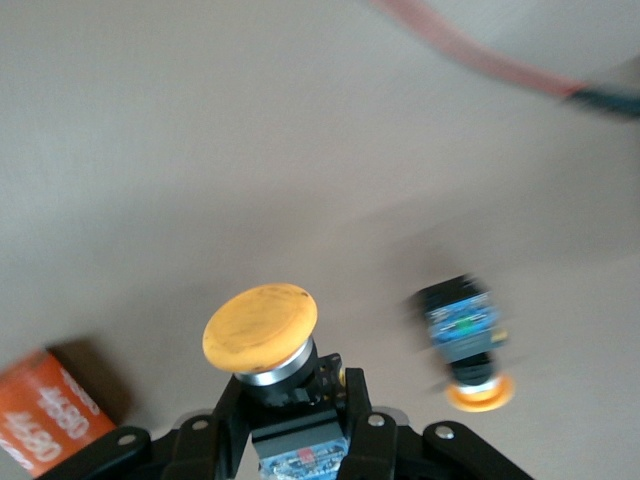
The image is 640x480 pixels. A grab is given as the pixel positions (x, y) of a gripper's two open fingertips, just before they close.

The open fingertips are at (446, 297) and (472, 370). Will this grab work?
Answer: No

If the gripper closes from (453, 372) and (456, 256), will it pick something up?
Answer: No

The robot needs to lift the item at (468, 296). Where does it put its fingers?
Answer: [[415, 348], [505, 322]]

